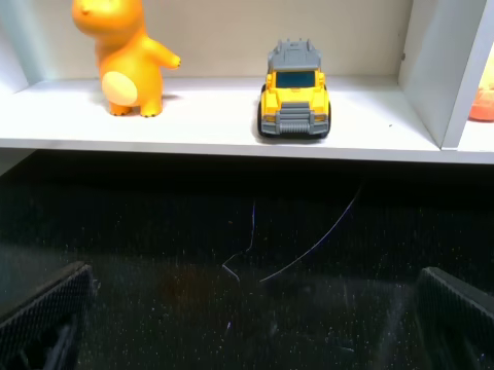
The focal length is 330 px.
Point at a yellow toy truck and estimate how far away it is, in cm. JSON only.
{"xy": [294, 114], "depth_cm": 26.8}
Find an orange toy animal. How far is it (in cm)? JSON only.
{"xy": [132, 57], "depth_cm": 32.7}
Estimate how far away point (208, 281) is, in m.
0.288
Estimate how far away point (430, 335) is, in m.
0.084
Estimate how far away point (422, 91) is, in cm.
31.7
